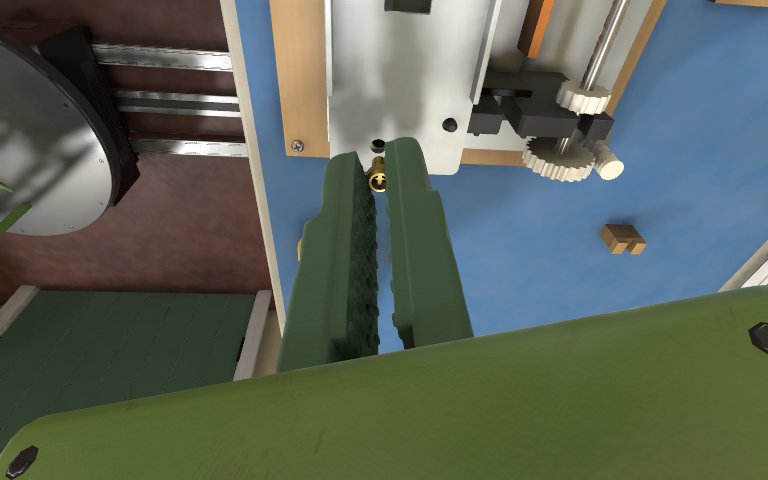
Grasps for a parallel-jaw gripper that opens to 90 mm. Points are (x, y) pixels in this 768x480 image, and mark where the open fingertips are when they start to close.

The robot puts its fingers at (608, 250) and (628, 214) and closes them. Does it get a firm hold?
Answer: Yes

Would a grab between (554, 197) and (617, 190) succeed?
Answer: No

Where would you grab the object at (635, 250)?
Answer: [[581, 220], [654, 244]]

